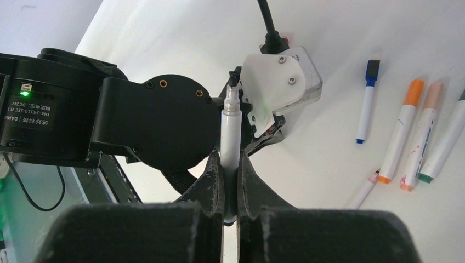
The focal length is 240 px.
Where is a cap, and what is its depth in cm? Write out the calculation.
Position in the image: (417, 84)
Opposite edges: (410, 104), (419, 79)
Size in the image = √((419 - 410)² + (104 - 79)²) = 27 px
True size ≈ 2.9 cm
Distance = focal length × true size / size in the image = 240 × 2.9 / 27 = 25.8 cm
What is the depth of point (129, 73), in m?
0.547
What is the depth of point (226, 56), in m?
0.413
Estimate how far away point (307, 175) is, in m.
0.311
